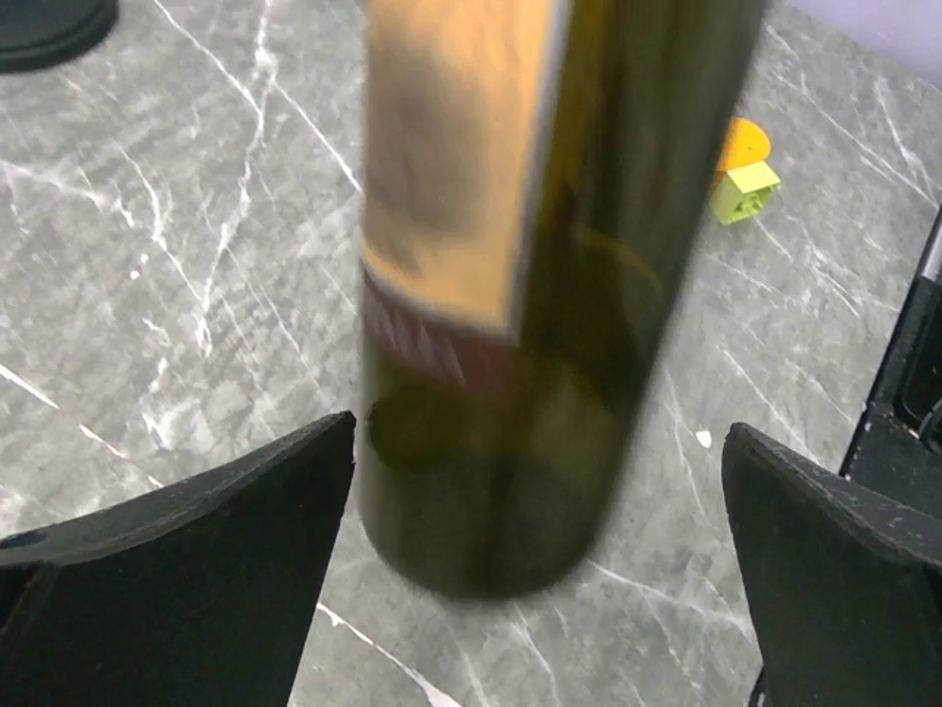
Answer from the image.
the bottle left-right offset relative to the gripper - right by 4 mm
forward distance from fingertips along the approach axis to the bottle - 8 mm
